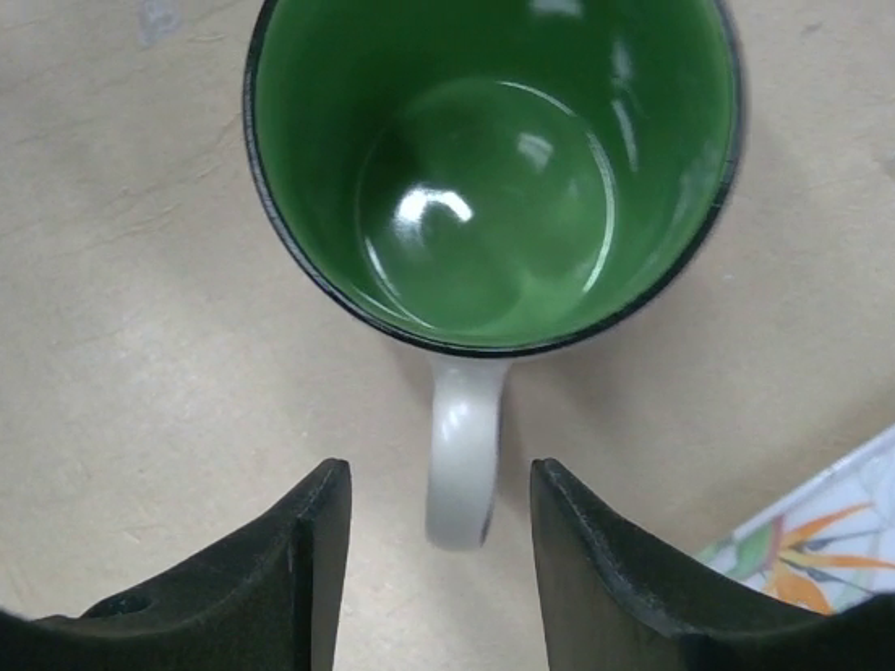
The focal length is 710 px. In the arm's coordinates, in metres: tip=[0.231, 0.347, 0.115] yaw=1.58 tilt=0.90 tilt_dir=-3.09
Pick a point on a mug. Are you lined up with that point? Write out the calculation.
Mug: at (493, 138)
Spot straight below the gripper: (442, 468)
Error right in the image ≈ 0.012 m
Error up in the image ≈ 0.100 m
Image right, in the arm's axes = (cos(yaw), sin(yaw)) = (cos(1.58), sin(1.58)) = (-0.009, 1.000)
Image up, in the arm's axes = (-sin(yaw), cos(yaw)) = (-1.000, -0.009)
Move = error right * image right + error up * image up = 0.012 * (-0.009, 1.000) + 0.100 * (-1.000, -0.009) = (-0.100, 0.011) m
Goal = tip + move = (0.231, 0.347) + (-0.100, 0.011) = (0.131, 0.358) m
Length of the move = sqrt((-0.100)^2 + 0.011^2) = 0.101 m
Lined up (within 0.02 m)? 0.101 >= 0.02, so no
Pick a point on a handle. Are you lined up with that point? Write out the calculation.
Handle: at (471, 380)
Spot straight below the gripper: (442, 468)
Error right in the image ≈ 0.006 m
Error up in the image ≈ 0.019 m
Image right, in the arm's axes = (cos(yaw), sin(yaw)) = (cos(1.58), sin(1.58)) = (-0.009, 1.000)
Image up, in the arm's axes = (-sin(yaw), cos(yaw)) = (-1.000, -0.009)
Move = error right * image right + error up * image up = 0.006 * (-0.009, 1.000) + 0.019 * (-1.000, -0.009) = (-0.019, 0.006) m
Goal = tip + move = (0.231, 0.347) + (-0.019, 0.006) = (0.212, 0.353) m
Length of the move = sqrt((-0.019)^2 + 0.006^2) = 0.01992 m
Lined up (within 0.02 m)? 0.01992 < 0.02, so yes
